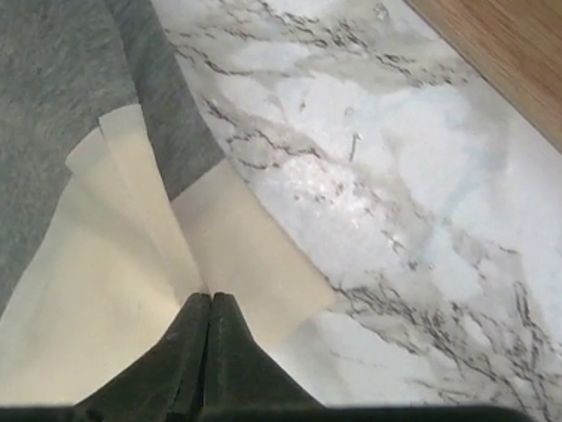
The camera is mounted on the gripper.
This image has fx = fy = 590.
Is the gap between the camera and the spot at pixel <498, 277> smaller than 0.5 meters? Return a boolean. true
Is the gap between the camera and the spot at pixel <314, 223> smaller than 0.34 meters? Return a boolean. true
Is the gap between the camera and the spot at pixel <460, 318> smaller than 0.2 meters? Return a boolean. false
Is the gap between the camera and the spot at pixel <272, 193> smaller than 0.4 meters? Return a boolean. true
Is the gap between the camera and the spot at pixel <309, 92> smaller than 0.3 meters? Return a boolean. true
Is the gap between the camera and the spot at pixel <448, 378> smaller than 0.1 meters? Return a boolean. false
